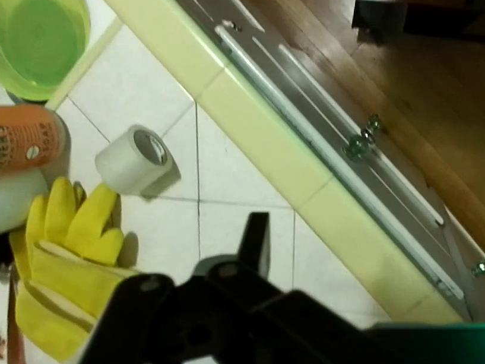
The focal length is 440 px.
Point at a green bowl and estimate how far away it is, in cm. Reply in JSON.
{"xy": [39, 36], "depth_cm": 61.5}
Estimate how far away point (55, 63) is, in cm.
61.9
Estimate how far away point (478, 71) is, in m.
1.249
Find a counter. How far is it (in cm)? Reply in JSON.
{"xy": [240, 172], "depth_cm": 46.4}
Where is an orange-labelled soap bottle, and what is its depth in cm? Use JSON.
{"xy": [18, 137], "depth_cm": 42.7}
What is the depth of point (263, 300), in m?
0.100
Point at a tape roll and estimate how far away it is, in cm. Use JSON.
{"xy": [133, 158], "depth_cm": 42.7}
